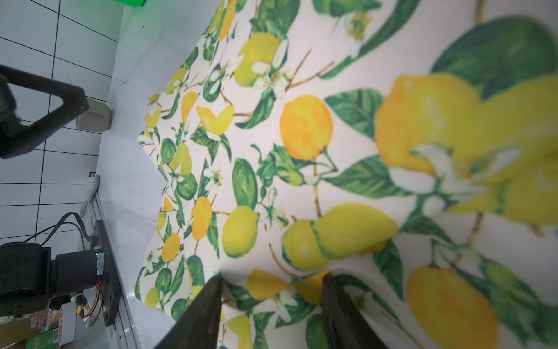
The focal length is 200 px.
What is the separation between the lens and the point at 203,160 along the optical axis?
0.123 m

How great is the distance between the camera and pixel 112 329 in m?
0.314

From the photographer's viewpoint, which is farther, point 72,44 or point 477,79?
point 72,44

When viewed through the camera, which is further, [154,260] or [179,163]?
[154,260]

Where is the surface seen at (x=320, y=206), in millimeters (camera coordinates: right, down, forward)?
(19, 12, 74)

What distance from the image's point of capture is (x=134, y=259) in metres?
0.275

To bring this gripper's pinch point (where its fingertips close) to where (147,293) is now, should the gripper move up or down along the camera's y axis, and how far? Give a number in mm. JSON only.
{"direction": "down", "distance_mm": 46}

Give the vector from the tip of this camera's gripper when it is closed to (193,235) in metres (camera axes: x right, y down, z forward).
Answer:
(-0.050, -0.012, 0.034)

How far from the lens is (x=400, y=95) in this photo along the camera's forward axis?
0.191 feet

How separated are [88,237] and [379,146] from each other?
0.542 meters

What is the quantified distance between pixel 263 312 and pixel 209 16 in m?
0.236

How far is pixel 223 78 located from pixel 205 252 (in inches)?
3.80

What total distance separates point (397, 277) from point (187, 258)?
123mm

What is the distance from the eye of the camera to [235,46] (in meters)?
0.104

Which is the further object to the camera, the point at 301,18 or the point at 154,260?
the point at 154,260

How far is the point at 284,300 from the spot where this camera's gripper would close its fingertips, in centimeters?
1.0

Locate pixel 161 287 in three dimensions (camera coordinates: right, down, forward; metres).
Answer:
(-0.087, 0.084, 0.154)

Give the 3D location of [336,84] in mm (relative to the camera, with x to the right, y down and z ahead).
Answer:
(23, -29, 69)

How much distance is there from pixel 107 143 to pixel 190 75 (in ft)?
1.421

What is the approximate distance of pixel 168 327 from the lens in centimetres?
19.9

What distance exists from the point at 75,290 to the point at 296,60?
0.473 meters

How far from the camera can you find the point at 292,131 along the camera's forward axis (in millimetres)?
80

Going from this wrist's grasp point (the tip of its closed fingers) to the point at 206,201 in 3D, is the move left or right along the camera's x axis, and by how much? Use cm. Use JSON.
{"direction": "left", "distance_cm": 3.9}

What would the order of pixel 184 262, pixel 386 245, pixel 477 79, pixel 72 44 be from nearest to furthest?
pixel 477 79 → pixel 386 245 → pixel 184 262 → pixel 72 44

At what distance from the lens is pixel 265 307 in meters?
0.097

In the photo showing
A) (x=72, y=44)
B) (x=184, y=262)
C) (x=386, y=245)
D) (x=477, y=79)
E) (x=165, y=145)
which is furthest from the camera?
(x=72, y=44)

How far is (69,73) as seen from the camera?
1.468 feet
